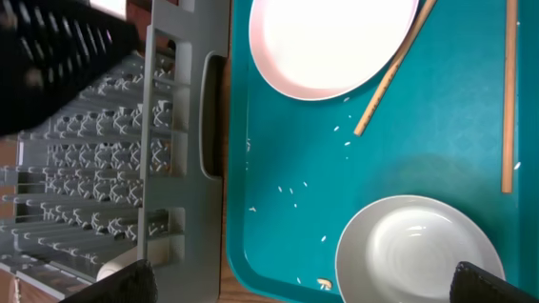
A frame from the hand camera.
Relative to my fingers, the thin wooden chopstick at (403, 50) is on my right.
The thin wooden chopstick at (403, 50) lies ahead of the gripper tips, along the gripper axis, by 22.3 centimetres.
The off-center distance of the teal tray at (426, 151) from the gripper centerline is 10.6 centimetres right.
The gripper's remaining advance to be level with the teal tray at (426, 151) is 17.6 centimetres.
